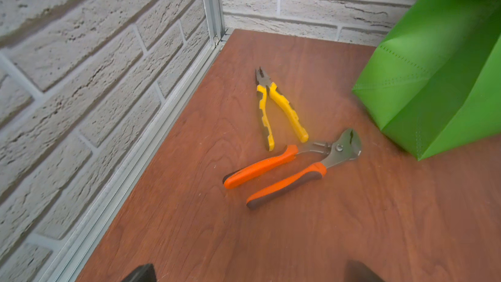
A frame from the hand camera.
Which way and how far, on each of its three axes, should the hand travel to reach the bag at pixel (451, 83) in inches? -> My fingers reach the bag at pixel (451, 83) once I move 8.2 inches right, 2.1 inches up and 6.2 inches forward.
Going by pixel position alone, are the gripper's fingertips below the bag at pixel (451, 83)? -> Yes.
